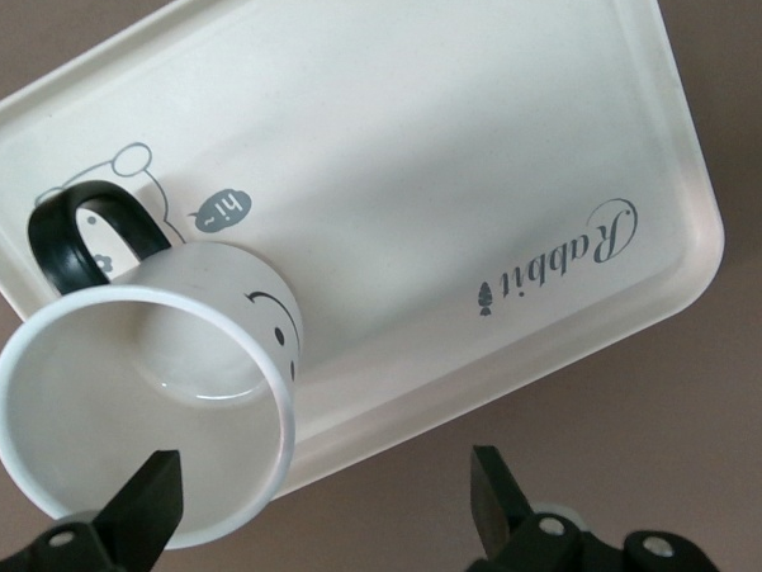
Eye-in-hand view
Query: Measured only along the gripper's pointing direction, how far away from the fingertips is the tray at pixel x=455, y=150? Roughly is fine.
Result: That'd be 3 inches.
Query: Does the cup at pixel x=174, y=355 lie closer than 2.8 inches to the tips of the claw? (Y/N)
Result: N
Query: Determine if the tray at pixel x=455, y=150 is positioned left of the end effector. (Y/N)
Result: N
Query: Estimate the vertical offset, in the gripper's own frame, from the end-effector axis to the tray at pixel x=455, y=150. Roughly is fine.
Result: Move the gripper 4 inches up.
